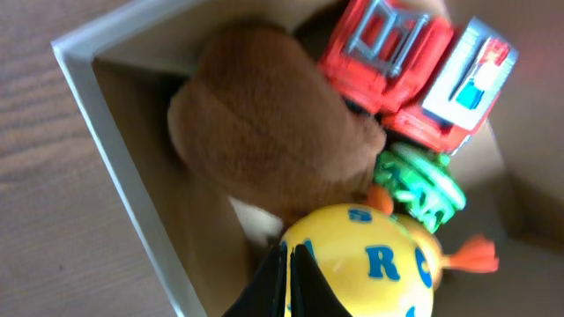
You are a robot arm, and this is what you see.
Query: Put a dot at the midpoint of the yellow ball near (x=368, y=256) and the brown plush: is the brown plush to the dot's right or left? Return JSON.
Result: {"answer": "left"}
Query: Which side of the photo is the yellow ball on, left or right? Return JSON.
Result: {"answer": "right"}
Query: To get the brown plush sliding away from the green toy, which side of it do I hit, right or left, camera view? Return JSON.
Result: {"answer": "right"}
